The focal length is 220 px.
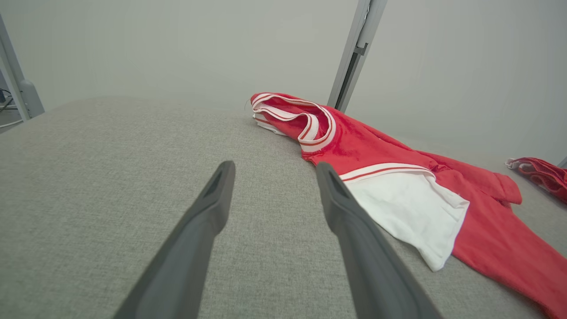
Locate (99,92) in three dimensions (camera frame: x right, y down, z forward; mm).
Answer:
(-601, -195, 689)

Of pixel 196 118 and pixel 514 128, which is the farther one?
pixel 514 128

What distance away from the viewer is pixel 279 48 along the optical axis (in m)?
0.629

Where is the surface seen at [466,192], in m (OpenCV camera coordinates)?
(0.240, 0.053, 0.277)

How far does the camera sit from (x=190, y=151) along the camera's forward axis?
0.280 m

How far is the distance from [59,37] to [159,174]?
2.376 ft

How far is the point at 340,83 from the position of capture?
27.39 inches

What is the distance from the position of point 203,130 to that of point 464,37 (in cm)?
78.3

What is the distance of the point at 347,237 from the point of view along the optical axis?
70 mm

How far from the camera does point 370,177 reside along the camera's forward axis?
0.272 meters

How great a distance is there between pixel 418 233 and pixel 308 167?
0.142 metres

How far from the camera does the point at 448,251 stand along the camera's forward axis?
207 millimetres

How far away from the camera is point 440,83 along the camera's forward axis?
0.698m

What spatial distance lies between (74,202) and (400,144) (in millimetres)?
419

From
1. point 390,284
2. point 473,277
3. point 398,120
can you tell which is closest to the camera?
point 390,284

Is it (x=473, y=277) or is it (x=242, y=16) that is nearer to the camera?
(x=473, y=277)

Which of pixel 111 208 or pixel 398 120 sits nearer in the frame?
pixel 111 208

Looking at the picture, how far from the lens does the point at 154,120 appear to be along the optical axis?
0.340 metres

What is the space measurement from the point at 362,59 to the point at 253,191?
60.0 cm

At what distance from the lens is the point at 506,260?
7.89 inches

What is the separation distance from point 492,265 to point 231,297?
245mm

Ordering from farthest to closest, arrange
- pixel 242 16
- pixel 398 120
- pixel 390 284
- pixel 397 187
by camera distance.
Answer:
1. pixel 398 120
2. pixel 242 16
3. pixel 397 187
4. pixel 390 284

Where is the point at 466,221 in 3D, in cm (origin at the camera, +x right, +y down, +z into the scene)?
(20.7, 7.8, 23.9)
